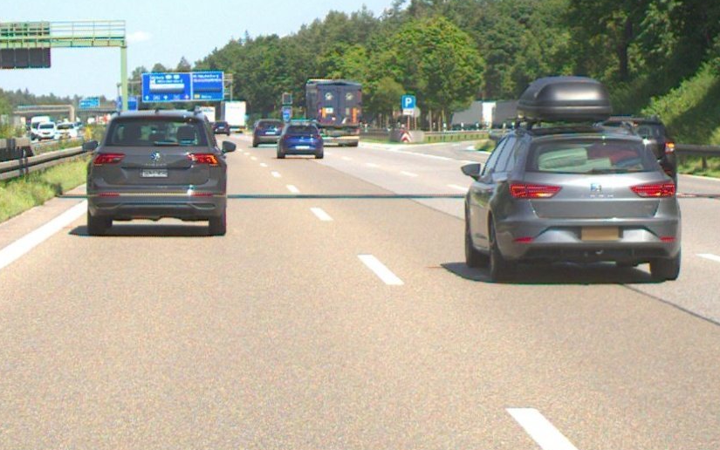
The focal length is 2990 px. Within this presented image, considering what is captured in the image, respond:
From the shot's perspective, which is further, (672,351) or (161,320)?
(161,320)

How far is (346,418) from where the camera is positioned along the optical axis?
49.3 feet

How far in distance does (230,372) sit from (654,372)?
2.48m

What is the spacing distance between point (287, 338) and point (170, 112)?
16842 mm

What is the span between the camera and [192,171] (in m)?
36.4

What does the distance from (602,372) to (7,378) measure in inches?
137

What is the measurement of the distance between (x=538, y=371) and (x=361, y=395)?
1826mm

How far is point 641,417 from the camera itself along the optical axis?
594 inches

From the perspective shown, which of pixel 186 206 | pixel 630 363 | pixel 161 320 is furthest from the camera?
pixel 186 206

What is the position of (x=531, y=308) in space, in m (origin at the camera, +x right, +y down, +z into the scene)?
(1.33, 0.65, 23.49)

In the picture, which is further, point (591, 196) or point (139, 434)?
point (591, 196)

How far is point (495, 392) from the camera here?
16431 millimetres

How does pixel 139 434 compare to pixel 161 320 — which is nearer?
pixel 139 434

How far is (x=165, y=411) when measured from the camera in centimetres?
1534

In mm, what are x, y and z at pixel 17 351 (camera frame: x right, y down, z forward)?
(-2174, 801, 18920)

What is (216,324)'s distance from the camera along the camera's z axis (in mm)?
21555

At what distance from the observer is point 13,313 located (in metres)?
22.8

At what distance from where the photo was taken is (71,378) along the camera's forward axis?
56.6 ft

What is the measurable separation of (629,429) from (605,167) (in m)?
11.5

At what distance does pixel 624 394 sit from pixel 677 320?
5800 mm

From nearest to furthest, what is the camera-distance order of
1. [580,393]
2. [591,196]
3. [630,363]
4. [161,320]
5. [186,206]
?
[580,393]
[630,363]
[161,320]
[591,196]
[186,206]

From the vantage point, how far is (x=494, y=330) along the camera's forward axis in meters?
21.1

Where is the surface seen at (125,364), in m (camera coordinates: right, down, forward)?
(-1.43, 0.84, 18.24)
